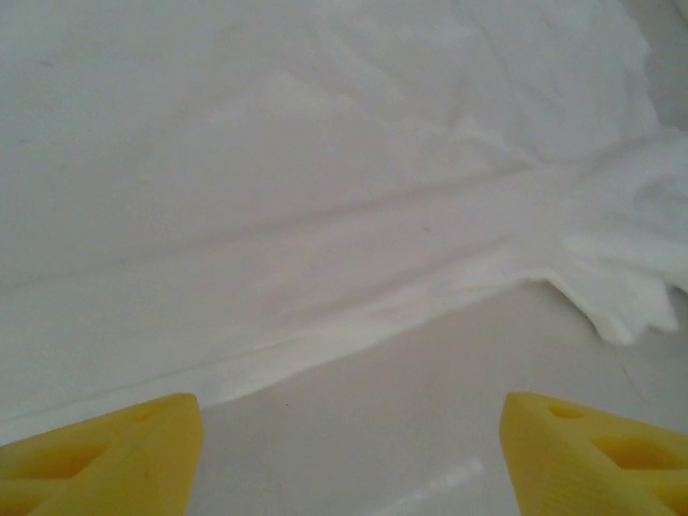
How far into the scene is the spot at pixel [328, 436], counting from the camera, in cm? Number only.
22.3

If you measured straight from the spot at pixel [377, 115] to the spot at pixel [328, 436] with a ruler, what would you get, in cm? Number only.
20.3

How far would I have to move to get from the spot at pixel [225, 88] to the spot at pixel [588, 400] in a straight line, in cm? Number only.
31.3

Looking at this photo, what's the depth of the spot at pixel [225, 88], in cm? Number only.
25.1

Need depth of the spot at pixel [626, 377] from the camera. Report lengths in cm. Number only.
30.5

